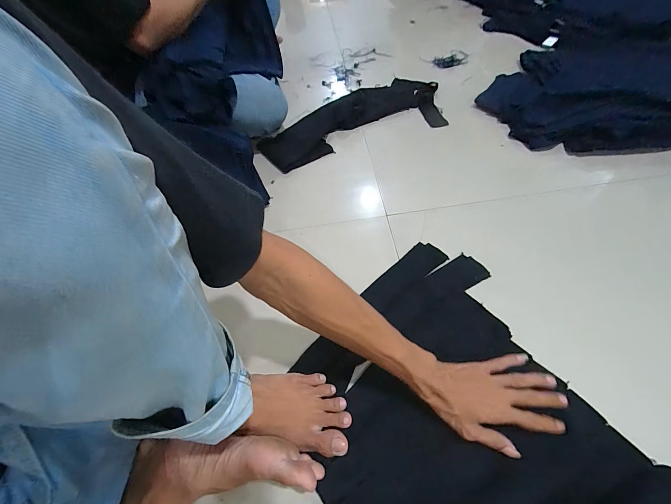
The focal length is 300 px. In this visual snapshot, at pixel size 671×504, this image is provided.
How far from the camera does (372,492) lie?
36.2cm

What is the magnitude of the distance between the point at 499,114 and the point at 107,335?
3.024 ft

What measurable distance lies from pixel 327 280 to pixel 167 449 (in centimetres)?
27.9

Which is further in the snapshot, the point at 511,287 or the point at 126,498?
the point at 511,287

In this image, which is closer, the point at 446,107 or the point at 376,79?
the point at 446,107

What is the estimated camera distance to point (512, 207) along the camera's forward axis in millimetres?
598

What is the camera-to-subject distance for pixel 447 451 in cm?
37.3

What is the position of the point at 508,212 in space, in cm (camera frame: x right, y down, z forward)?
(34.1, -7.8, 59.7)

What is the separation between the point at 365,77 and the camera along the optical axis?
0.959 metres

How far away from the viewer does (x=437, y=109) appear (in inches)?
32.46

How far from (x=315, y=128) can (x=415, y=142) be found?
264 millimetres

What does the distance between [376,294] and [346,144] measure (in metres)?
0.435

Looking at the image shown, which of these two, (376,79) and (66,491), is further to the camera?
(376,79)

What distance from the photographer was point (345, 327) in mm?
316

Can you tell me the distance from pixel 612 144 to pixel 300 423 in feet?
2.782

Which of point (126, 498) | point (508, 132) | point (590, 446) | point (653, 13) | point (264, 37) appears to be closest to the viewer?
point (126, 498)

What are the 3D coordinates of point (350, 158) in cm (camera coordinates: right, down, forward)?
(3.9, -23.6, 76.1)

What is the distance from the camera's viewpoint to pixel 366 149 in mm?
782

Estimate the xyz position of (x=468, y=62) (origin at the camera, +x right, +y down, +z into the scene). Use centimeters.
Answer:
(44.2, -63.0, 100.7)

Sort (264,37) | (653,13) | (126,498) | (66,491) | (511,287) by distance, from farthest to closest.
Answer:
(653,13) > (264,37) > (511,287) > (126,498) > (66,491)

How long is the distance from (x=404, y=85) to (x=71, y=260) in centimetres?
101.4

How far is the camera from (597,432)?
38.2 cm

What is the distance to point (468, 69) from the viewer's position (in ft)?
3.313
